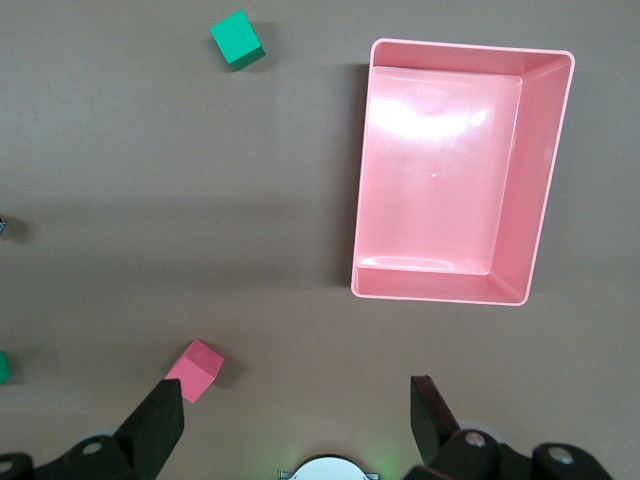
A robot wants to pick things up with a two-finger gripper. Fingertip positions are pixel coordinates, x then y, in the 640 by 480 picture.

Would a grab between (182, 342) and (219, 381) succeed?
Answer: Yes

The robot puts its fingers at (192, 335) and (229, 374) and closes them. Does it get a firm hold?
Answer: No

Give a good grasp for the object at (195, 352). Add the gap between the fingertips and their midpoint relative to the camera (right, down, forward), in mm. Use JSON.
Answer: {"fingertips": [[171, 357], [217, 380]], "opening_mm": 84, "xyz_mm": [-208, 208, 628]}

